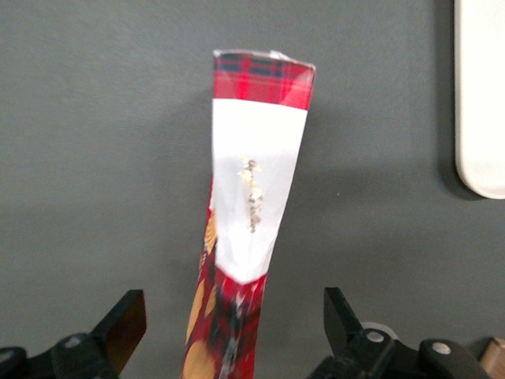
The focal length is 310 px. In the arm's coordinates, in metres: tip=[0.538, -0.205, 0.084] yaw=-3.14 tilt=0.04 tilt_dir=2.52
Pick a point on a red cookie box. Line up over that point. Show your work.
Red cookie box: at (250, 198)
Going straight down, the gripper lands at: (232, 291)
Offset right in the picture ≈ 0.010 m
Offset up in the picture ≈ 0.057 m
Picture right, in the arm's axes = (cos(yaw), sin(yaw)) = (cos(-3.14), sin(-3.14)) = (-1.000, -0.002)
Picture up, in the arm's axes = (-sin(yaw), cos(yaw)) = (0.002, -1.000)
Move = offset right * picture right + offset up * picture up = 0.010 * (-1.000, -0.002) + 0.057 * (0.002, -1.000) = (-0.010, -0.057) m
Goal = tip + move = (0.538, -0.205) + (-0.010, -0.057) = (0.528, -0.262) m
Length of the move = sqrt((-0.010)^2 + (-0.057)^2) = 0.058 m
Lined up before the move (within 0.02 m)? 0.058 >= 0.02, so no
